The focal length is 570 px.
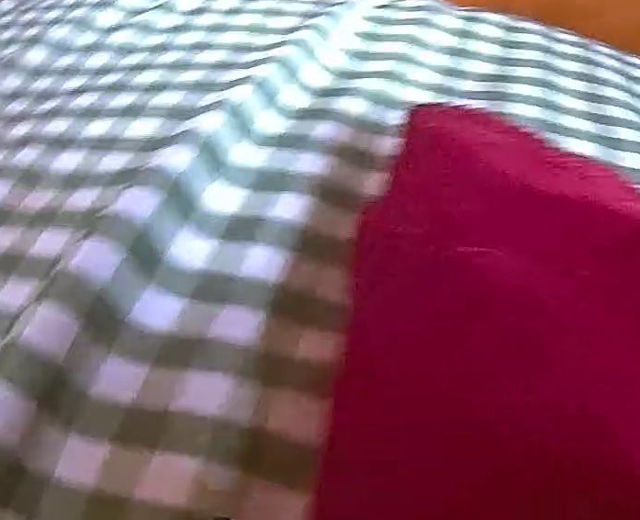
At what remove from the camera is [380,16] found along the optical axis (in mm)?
373

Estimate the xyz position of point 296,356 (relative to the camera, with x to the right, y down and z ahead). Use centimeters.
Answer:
(-0.7, 2.8, 16.9)

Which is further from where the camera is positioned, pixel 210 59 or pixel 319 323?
pixel 210 59

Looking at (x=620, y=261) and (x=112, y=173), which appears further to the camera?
(x=112, y=173)

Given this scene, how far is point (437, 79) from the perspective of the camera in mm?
308

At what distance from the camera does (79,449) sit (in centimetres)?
14.3

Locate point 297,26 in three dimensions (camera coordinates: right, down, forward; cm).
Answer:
(-2.3, -15.9, 36.4)

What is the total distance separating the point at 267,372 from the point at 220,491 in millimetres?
40

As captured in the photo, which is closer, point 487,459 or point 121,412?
point 487,459

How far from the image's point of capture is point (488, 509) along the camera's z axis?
0.342ft

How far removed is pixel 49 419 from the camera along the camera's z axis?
14.4 centimetres

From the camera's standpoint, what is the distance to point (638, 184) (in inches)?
9.12

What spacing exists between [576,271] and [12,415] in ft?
0.52

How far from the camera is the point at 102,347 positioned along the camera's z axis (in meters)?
0.17

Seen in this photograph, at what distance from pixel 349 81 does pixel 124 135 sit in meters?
0.12

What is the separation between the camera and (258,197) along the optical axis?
0.22 metres

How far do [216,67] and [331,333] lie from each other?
0.704ft
